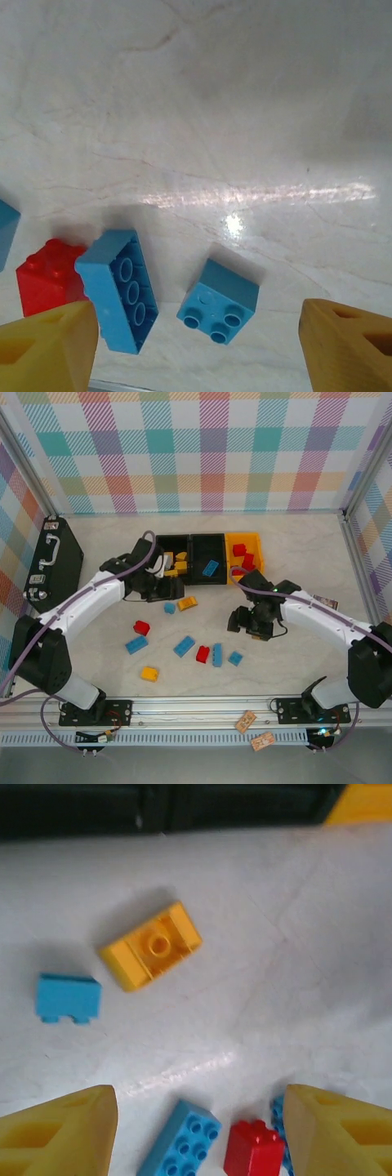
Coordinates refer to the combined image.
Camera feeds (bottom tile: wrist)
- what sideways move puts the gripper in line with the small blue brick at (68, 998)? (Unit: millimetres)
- left by 68 mm
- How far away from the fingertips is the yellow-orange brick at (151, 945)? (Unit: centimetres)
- 12.1 cm
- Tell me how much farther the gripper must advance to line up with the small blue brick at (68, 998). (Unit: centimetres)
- 7.8 cm
